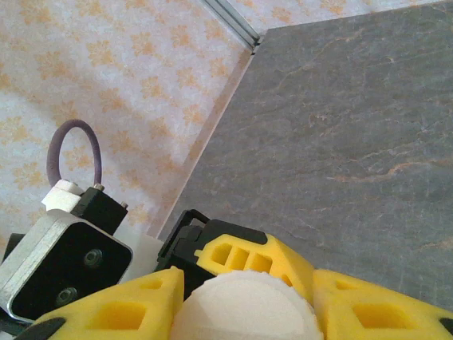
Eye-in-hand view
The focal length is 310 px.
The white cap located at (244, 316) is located 17 millimeters from the end effector's fingertips.
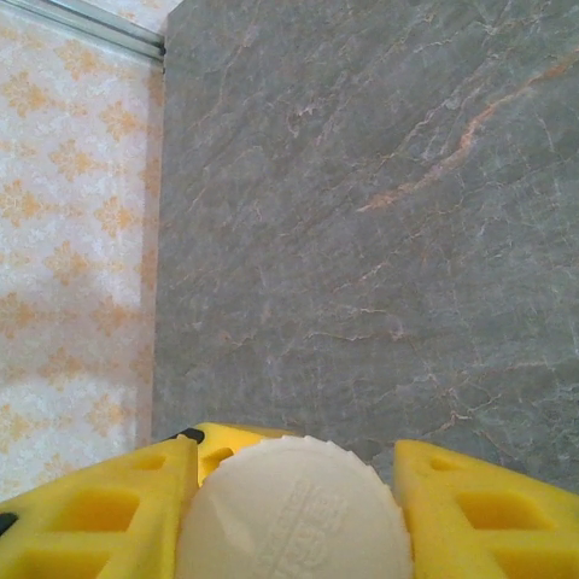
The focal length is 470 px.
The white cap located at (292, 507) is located 17 millimeters from the end effector's fingertips.
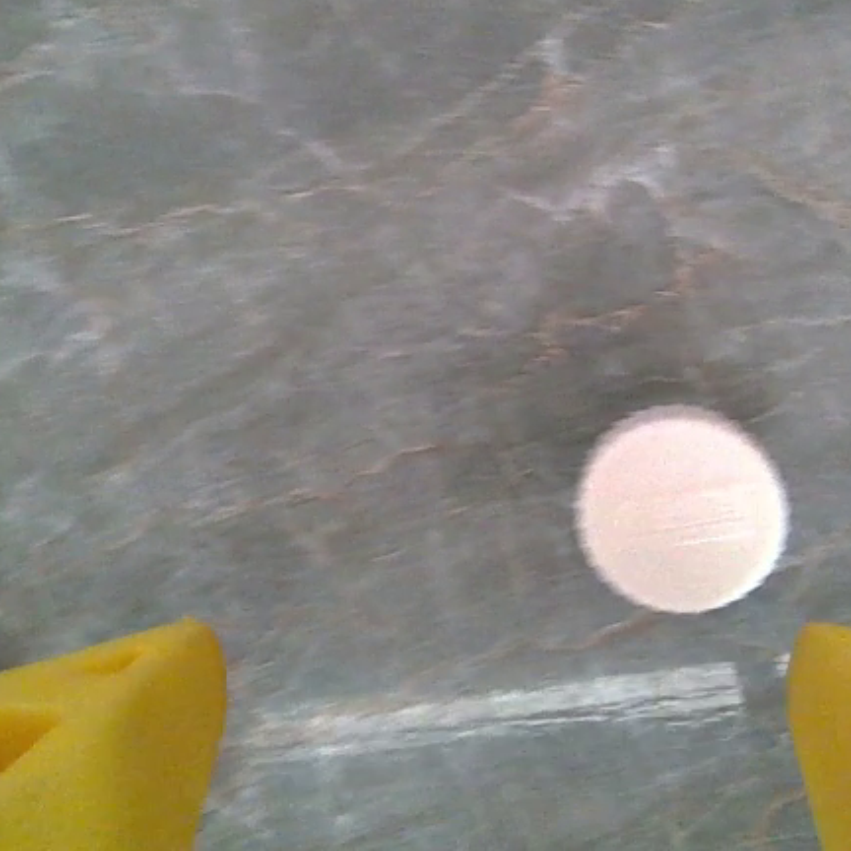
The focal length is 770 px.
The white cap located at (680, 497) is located 71 millimeters from the end effector's fingertips.
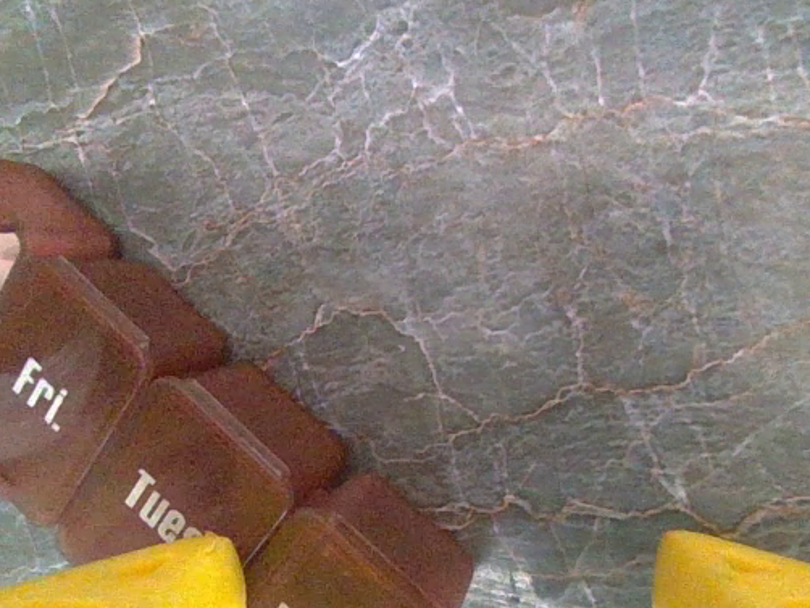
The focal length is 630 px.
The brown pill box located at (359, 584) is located 13 millimeters from the end effector's fingertips.
